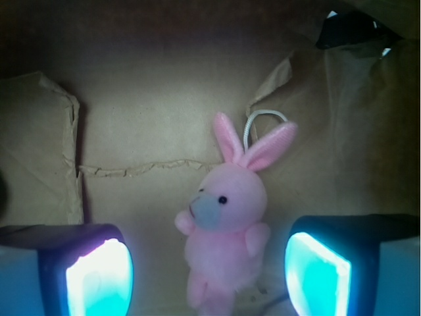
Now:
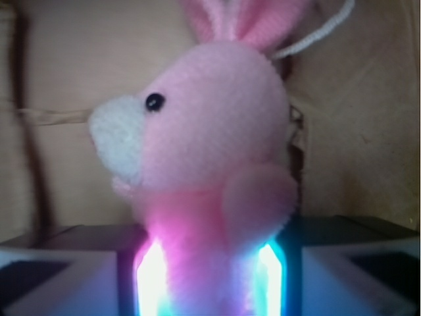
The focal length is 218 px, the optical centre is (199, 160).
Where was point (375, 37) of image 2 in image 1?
[305, 131]
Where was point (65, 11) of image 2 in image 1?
[113, 104]
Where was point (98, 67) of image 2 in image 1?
[134, 143]
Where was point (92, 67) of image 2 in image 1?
[130, 142]
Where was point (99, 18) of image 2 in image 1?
[136, 112]
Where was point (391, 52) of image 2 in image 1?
[315, 140]
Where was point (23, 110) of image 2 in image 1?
[79, 167]
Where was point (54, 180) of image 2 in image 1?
[98, 213]
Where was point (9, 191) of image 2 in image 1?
[64, 220]
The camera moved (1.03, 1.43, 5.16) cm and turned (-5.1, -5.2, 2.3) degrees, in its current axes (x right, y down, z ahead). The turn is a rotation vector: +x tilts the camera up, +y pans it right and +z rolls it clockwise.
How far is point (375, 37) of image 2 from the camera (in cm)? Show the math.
Match in image 1: (305, 131)
Lens distortion: too large to triangulate
Depth by eye ~ 7.4 cm
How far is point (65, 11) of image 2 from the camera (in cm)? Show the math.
Match in image 1: (113, 104)
Lens distortion: too large to triangulate
Depth by eye ~ 7.7 cm
